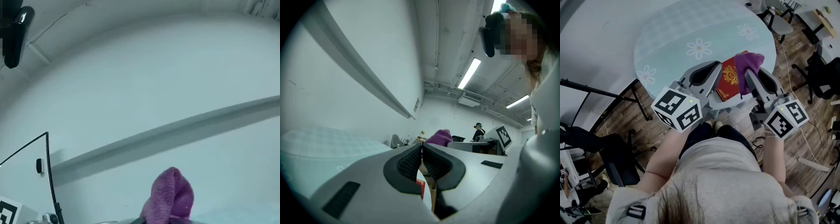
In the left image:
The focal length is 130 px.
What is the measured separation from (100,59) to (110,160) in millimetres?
1055

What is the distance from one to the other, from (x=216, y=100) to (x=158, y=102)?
0.446 meters

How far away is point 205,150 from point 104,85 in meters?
1.043

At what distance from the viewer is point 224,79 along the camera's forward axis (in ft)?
3.289

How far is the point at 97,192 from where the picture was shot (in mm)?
903

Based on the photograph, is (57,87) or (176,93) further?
(57,87)

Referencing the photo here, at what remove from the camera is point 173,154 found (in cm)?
92.4

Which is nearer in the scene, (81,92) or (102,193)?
(102,193)

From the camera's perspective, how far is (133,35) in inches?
60.61

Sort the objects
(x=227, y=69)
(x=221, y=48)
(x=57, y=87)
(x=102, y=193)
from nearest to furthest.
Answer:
(x=102, y=193) → (x=227, y=69) → (x=221, y=48) → (x=57, y=87)

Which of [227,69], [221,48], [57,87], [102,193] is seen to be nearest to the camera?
[102,193]

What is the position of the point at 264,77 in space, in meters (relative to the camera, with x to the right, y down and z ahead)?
(1.155, -0.430, 0.945)

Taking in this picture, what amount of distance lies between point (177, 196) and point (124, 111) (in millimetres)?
954

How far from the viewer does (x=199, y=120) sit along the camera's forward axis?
98.1 cm

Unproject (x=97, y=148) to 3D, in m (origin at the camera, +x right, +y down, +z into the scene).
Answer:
(-0.331, 0.259, 0.937)

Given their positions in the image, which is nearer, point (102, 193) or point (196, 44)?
point (102, 193)

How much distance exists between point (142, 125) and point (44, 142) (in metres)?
0.779

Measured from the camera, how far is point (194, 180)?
0.790 meters

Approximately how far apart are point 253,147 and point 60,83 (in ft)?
6.659

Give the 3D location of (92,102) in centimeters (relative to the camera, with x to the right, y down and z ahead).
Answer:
(-41.3, -9.6, 115.4)

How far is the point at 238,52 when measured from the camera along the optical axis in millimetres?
1141

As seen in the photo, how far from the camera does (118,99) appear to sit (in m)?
1.100

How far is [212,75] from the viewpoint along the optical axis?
1.040 meters
